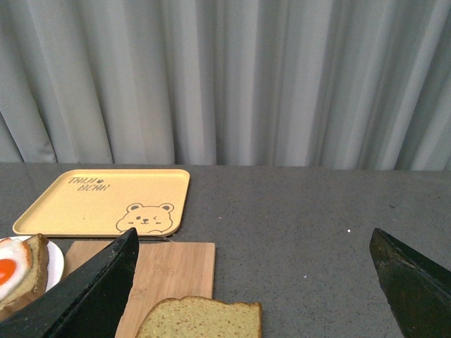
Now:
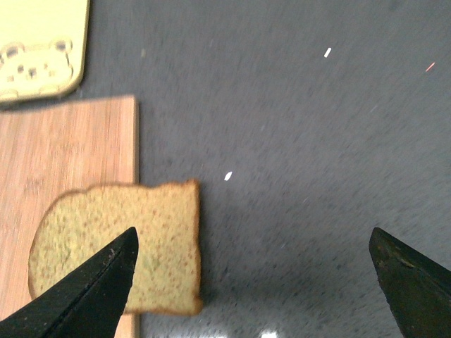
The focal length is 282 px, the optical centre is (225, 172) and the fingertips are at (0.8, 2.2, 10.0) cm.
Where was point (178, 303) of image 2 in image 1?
out of view
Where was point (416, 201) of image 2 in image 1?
out of view
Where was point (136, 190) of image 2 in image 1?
[216, 304]
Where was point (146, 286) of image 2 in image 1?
out of view
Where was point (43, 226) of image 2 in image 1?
[146, 320]
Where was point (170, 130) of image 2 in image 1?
[237, 270]
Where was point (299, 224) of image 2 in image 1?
out of view
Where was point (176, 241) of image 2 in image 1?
out of view
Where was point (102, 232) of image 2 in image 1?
[190, 330]
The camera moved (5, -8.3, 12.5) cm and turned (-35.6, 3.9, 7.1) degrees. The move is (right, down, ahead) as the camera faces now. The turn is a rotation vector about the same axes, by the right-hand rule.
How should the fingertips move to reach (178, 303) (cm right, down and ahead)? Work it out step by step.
Same point in image 1: out of view, so can't triangulate
Estimated depth ≈ 21.9 cm
Right of the camera = (x - centre x) × depth / focal length = (178 - 225) × 21.9 / 282 = -3.6 cm
Down from the camera = (y - centre y) × depth / focal length = (303 - 172) × 21.9 / 282 = 10.2 cm
Offset = (right, down, depth) - fingertips = (-3.6, 10.2, 21.9) - (0.8, 2.2, 10.0) = (-4.4, 8.0, 11.9) cm
Would the fingertips close on that exact spot? no
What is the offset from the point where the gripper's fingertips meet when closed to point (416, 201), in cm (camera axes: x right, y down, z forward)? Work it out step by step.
Same point in image 1: out of view, so can't triangulate
Estimated depth ≈ 27.1 cm
Right of the camera = (x - centre x) × depth / focal length = (416 - 225) × 27.1 / 282 = 18.4 cm
Down from the camera = (y - centre y) × depth / focal length = (201 - 172) × 27.1 / 282 = 2.8 cm
Offset = (right, down, depth) - fingertips = (18.4, 2.8, 27.1) - (0.8, 2.2, 10.0) = (17.6, 0.6, 17.1) cm
Would the fingertips close on that exact spot? no
